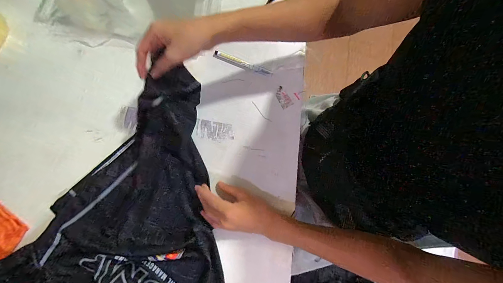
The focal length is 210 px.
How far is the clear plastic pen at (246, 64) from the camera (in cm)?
47.7
